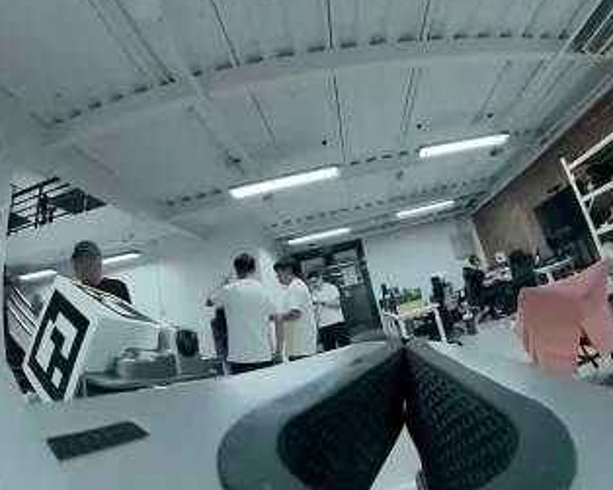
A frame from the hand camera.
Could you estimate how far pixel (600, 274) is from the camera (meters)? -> Roughly 1.143 m.
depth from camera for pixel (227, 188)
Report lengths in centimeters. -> About 425.5 cm.
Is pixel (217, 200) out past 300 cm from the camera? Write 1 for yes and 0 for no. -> 1
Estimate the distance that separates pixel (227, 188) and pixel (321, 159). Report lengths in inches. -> Straight line: 56.0 in.
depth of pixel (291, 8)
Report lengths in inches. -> 66.1 in or so.
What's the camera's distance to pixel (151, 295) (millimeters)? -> Close to 5255 mm.
